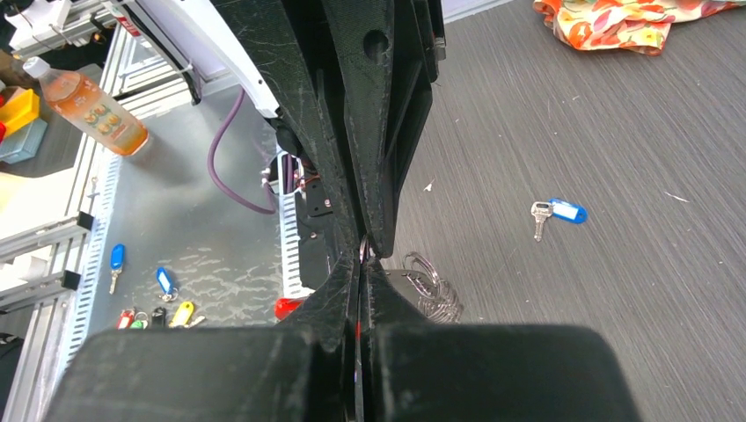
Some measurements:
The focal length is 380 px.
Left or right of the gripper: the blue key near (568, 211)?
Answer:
Right
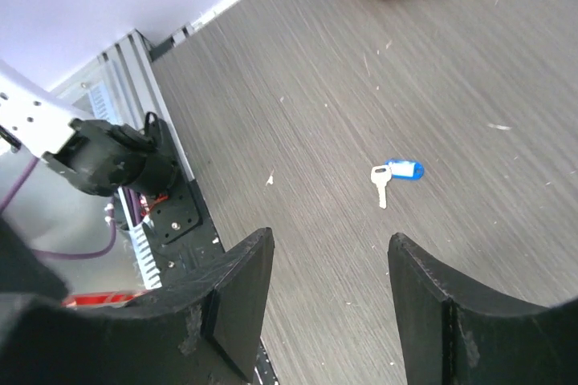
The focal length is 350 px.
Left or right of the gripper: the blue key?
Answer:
Right
